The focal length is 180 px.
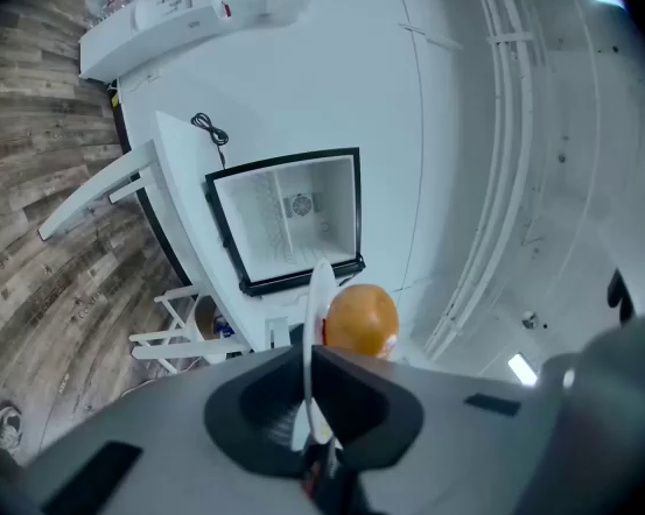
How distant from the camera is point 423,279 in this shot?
6.570ft

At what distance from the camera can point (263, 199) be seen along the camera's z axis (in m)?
0.679

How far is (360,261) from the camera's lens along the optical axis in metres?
0.683

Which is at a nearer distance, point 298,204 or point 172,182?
point 172,182

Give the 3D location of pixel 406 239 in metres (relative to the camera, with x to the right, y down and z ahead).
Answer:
(0.806, -0.174, 1.613)

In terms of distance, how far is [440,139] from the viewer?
1.165 metres

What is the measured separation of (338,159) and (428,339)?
10.114 ft

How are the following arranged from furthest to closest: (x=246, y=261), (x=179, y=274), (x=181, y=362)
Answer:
(x=179, y=274), (x=181, y=362), (x=246, y=261)

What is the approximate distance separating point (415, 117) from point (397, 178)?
502 millimetres

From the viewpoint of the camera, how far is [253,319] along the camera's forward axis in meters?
0.676

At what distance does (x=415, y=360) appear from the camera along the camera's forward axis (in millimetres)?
2531

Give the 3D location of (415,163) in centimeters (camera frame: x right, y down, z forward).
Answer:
(75.1, -74.8, 123.7)

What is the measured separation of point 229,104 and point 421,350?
12.282 feet

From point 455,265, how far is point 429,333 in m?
1.277

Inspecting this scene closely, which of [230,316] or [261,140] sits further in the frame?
[261,140]

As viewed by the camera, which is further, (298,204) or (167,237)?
(167,237)

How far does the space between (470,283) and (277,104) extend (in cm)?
236.0

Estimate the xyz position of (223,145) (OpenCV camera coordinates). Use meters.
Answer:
(-0.400, -0.469, 0.590)

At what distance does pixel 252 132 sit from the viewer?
65.4cm

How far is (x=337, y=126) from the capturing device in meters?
0.754

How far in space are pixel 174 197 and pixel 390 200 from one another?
4.606 feet

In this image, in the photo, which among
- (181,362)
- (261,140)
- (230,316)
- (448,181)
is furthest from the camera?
(448,181)

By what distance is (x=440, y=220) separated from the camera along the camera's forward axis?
1.592m
